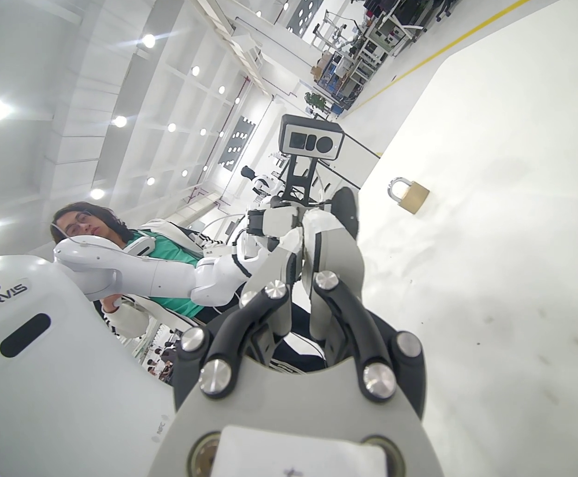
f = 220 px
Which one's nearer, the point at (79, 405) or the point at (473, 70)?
point at (79, 405)
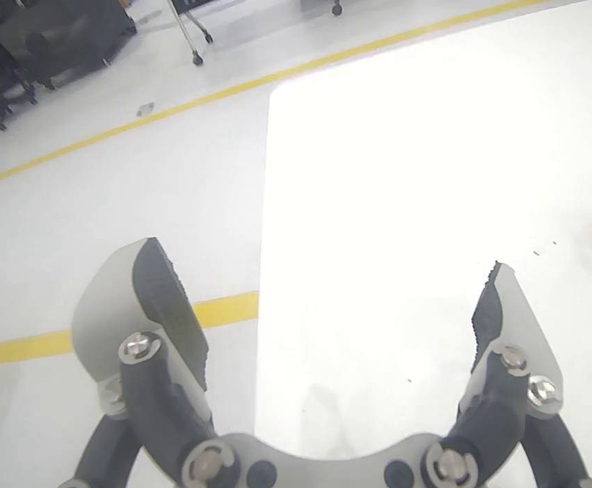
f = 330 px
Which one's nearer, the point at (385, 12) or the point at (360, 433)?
point at (360, 433)
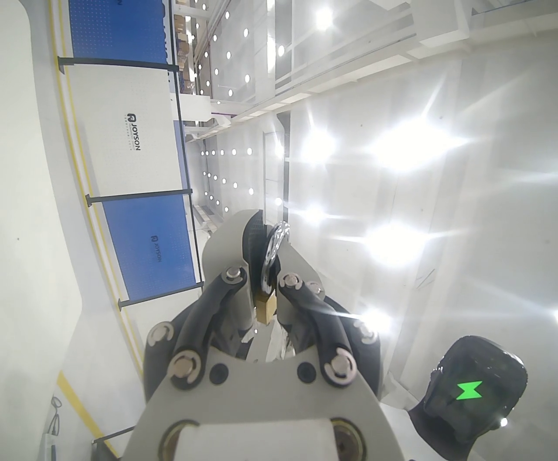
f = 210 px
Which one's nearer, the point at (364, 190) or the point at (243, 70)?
point at (364, 190)
